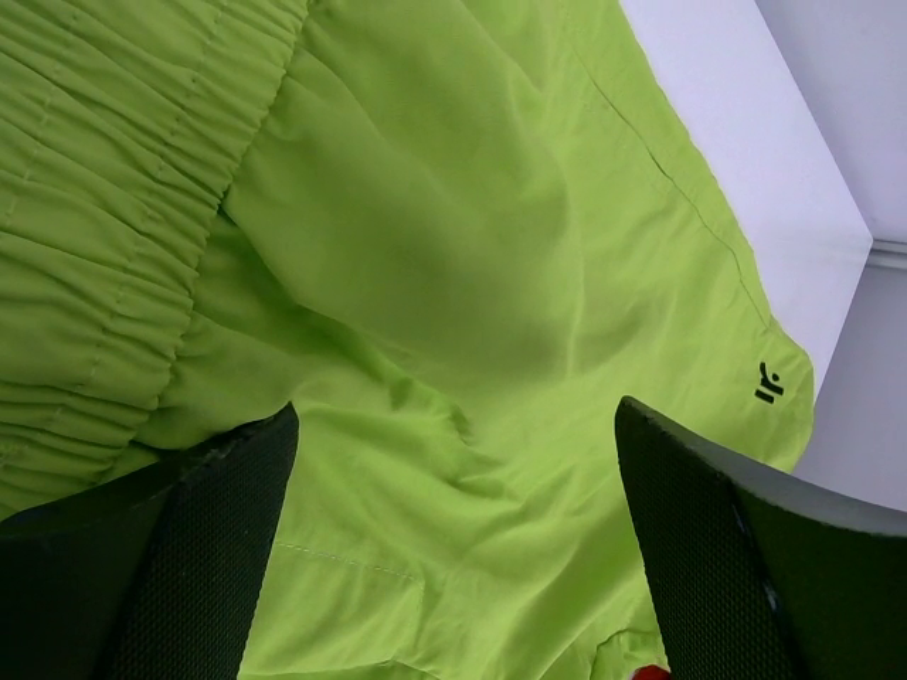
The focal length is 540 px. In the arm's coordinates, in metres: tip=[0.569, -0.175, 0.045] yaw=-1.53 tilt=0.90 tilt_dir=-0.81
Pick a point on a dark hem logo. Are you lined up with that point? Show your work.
Dark hem logo: pixel (770, 380)
Where the gripper would land if lowered straight down: (409, 384)
Gap right in the image ≈ 0.349 m
Gap up in the image ≈ -0.104 m
Image right, in the arm's axes = (cos(yaw), sin(yaw)) = (cos(-1.53), sin(-1.53)) = (0.041, -0.999)
Image up, in the arm's axes = (-sin(yaw), cos(yaw)) = (0.999, 0.041)
Move = gap right × image right + gap up × image up = 0.349 × (0.041, -0.999) + (-0.104) × (0.999, 0.041) = (-0.090, -0.353) m
New position = tip + move = (0.569, -0.175) + (-0.090, -0.353) = (0.479, -0.528) m
Length of the move = √((-0.090)² + (-0.353)²) = 0.364 m
Lined up (within 0.02 m)? 0.364 ≥ 0.02, so no
